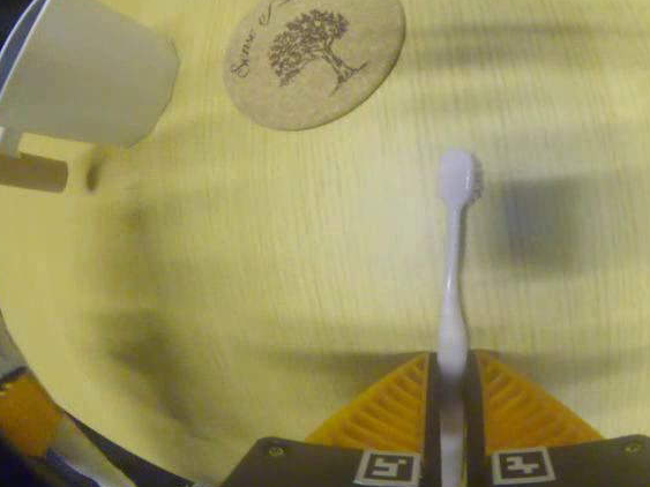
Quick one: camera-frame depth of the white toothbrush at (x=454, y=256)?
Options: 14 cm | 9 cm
14 cm
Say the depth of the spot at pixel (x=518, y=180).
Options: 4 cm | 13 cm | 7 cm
13 cm
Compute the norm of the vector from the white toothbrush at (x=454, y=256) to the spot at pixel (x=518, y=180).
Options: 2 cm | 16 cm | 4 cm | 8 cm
4 cm
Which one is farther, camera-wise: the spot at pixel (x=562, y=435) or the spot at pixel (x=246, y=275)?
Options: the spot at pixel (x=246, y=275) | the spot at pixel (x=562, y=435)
the spot at pixel (x=246, y=275)
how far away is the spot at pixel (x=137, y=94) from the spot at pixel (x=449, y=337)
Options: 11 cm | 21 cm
21 cm
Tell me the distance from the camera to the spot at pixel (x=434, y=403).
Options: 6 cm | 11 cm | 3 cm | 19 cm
11 cm
